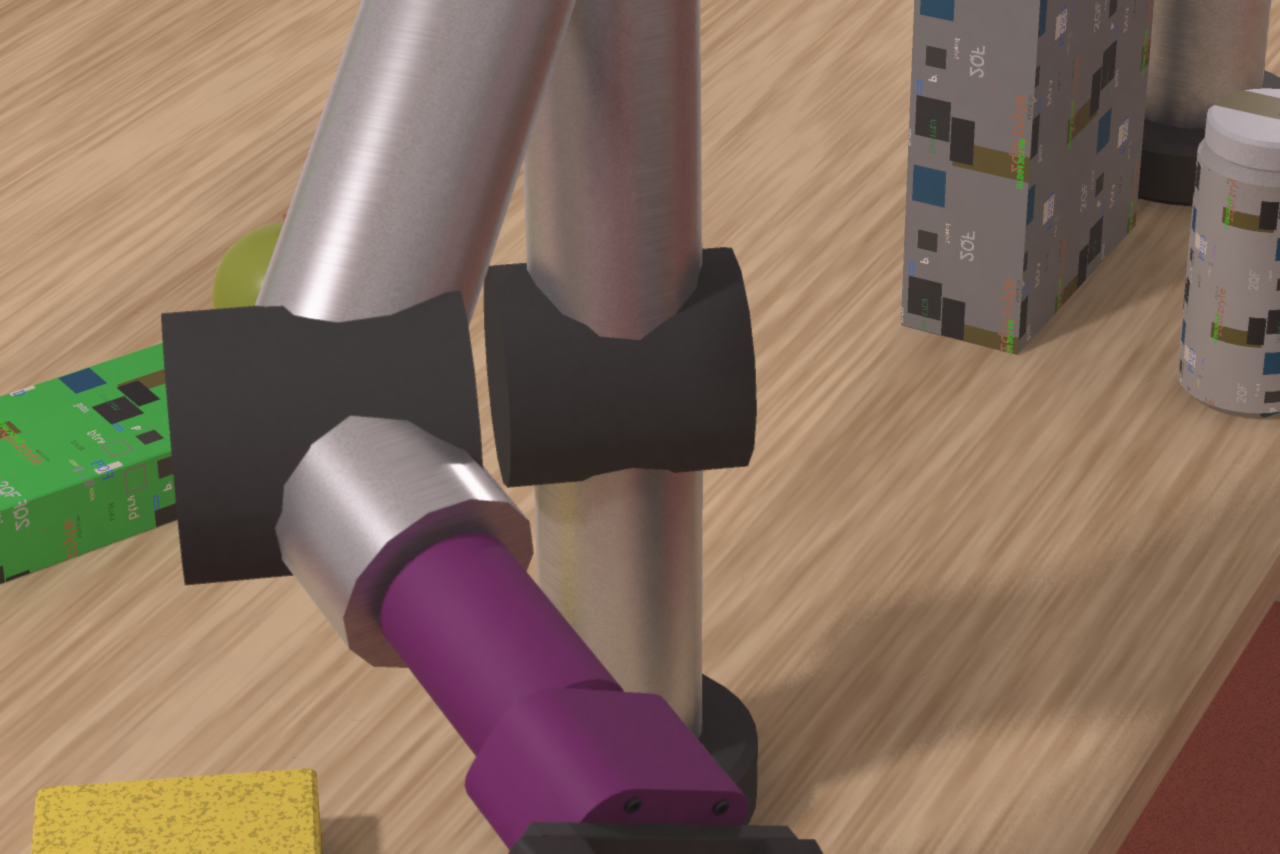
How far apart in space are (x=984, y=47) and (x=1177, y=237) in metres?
0.23

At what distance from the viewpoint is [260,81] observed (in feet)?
5.99

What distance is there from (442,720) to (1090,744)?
0.865 feet

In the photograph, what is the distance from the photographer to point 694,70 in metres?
1.07

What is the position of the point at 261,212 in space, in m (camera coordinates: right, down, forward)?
(-0.203, -0.115, 1.680)

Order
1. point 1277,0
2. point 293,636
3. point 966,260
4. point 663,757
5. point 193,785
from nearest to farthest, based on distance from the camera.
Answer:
1. point 663,757
2. point 193,785
3. point 293,636
4. point 966,260
5. point 1277,0

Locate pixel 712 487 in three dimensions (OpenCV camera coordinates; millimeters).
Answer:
(33, 28, 1438)

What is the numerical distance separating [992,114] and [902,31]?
0.41 m

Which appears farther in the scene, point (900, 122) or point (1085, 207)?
point (900, 122)

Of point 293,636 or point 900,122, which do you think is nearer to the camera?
point 293,636

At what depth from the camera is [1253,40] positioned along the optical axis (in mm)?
1665

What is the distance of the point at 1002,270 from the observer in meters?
1.52

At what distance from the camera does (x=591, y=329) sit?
3.599 ft

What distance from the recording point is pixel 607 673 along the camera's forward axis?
0.85m

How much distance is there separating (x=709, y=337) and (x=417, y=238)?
0.20 m

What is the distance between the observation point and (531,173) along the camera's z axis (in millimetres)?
1088

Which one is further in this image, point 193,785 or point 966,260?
point 966,260

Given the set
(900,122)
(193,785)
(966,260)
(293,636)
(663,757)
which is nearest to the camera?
(663,757)

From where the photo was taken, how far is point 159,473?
4.591 feet

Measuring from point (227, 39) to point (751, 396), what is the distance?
0.85 meters

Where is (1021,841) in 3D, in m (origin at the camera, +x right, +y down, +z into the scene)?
(0.148, 0.160, 1.215)

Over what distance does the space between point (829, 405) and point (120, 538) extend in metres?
0.34

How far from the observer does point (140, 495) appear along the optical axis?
4.587 feet
